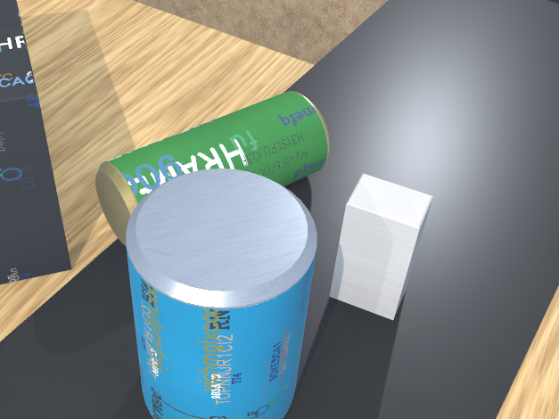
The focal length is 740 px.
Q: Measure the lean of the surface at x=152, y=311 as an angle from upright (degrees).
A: 0°
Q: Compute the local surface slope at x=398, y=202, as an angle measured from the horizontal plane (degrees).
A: 0°
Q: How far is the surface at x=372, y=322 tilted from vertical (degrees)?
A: 90°
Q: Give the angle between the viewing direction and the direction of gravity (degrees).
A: 46°
